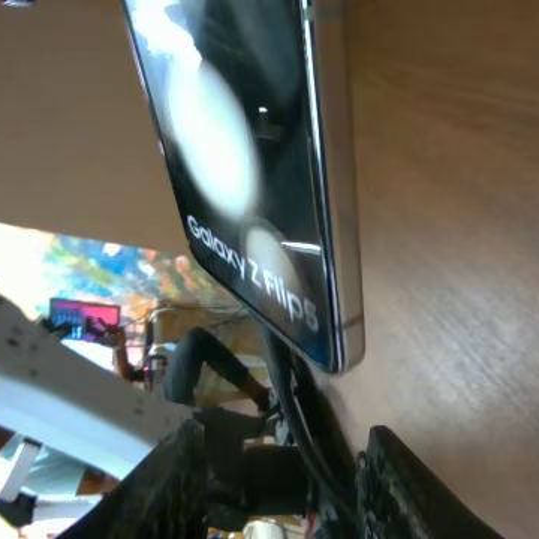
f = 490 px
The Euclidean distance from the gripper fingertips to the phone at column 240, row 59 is 7.1 cm.
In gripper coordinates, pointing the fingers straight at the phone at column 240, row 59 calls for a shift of 0.7 cm left and 6.9 cm up.
